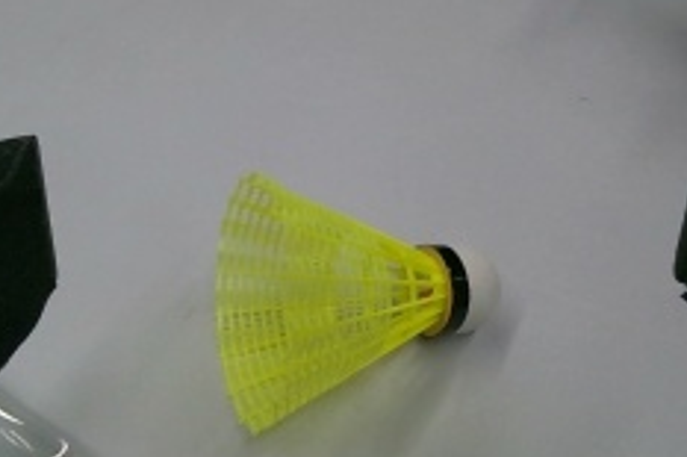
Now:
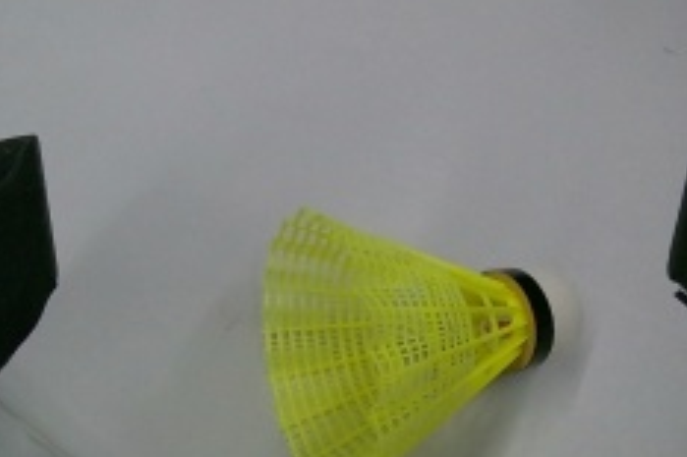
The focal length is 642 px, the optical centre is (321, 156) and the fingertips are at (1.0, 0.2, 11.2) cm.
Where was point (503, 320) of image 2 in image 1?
[425, 291]
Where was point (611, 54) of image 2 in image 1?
[533, 104]
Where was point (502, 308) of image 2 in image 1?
[425, 281]
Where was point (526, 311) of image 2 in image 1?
[446, 284]
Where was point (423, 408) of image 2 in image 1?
[344, 353]
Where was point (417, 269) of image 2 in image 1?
[351, 234]
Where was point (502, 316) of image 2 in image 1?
[424, 288]
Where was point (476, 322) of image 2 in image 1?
[400, 290]
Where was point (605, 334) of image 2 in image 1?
[532, 316]
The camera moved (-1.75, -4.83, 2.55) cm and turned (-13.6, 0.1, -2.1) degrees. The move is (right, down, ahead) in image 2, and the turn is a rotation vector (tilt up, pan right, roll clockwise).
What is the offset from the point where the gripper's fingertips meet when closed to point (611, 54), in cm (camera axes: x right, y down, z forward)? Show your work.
In image 1: (533, 104)
Lens distortion: small
Corrected for the turn = (533, 104) rotated by (13.6, -0.1, 2.1) degrees = (547, -47)
Parallax in y = -47 - 54 = -101 px
Pixels from centre = -47 - 156 = -203 px
Depth = (focal length · move down - pixels from centre · move ahead) / parallax = (642 · (-4.83) - (-203) · 2.55) / (-101) = (-3100.86 - (-517.65)) / (-101) = -2583.21 / (-101) = 25.6 cm
Right of the camera = (x - centre x) · depth / focal length = (611 - 321) · 25.6 / 642 = 11.6 cm
Down from the camera = (y - centre y) · depth / focal length = (54 - 156) · 25.6 / 642 = -4.1 cm
From the fingertips = (right, down, depth) - fingertips = (11.6, -4.1, 25.6) - (1.0, 0.2, 11.2) = (10.6, -4.3, 14.4) cm
Is that point where the fingertips would close? no
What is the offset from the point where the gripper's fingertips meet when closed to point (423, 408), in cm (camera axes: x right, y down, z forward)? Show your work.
In image 1: (344, 353)
Lens distortion: small
Corrected for the turn = (344, 353) rotated by (13.6, -0.1, 2.1) degrees = (338, 195)
Parallax in y = 195 - 408 = -213 px
Pixels from centre = 195 - 156 = 39 px
Depth = (focal length · move down - pixels from centre · move ahead) / parallax = (642 · (-4.83) - 39 · 2.55) / (-213) = (-3100.86 - 99.45) / (-213) = -3200.31 / (-213) = 15.0 cm
Right of the camera = (x - centre x) · depth / focal length = (423 - 321) · 15.0 / 642 = 2.4 cm
Down from the camera = (y - centre y) · depth / focal length = (408 - 156) · 15.0 / 642 = 5.9 cm
From the fingertips = (right, down, depth) - fingertips = (2.4, 5.9, 15.0) - (1.0, 0.2, 11.2) = (1.4, 5.7, 3.8) cm
Is that point where the fingertips would close? no
